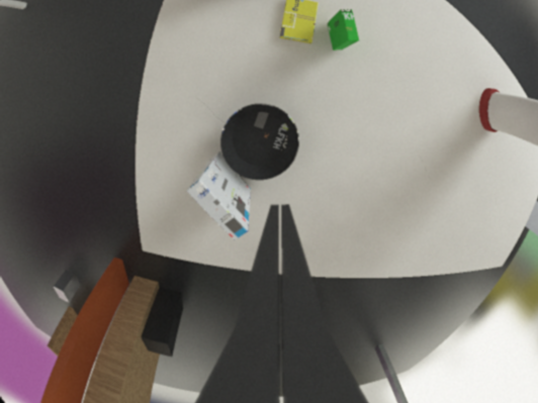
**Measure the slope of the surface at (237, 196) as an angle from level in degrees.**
~90 deg

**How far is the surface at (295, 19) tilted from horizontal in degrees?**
~0 deg

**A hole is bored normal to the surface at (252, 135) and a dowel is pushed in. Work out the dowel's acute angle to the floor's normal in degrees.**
~0 deg

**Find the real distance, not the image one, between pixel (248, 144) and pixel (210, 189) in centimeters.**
~10 cm

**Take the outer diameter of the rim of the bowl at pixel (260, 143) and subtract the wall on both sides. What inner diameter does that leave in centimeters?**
~8 cm

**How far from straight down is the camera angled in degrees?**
~26 deg

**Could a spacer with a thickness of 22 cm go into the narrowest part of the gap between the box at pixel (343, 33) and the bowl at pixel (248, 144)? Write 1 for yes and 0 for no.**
0

